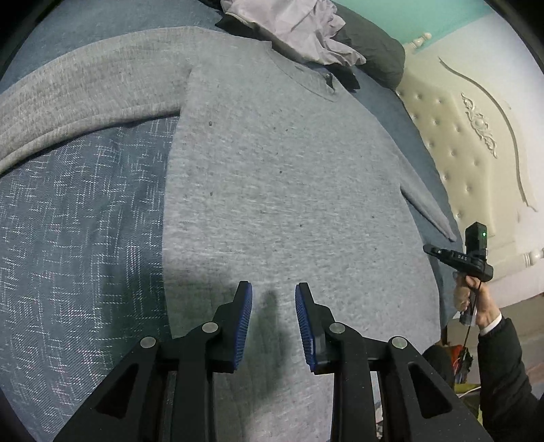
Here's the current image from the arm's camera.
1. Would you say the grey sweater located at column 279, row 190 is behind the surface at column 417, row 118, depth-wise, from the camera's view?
no
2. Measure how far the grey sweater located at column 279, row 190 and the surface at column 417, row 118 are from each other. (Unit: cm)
about 115.9 cm
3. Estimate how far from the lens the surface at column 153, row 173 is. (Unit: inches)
about 5.6 in
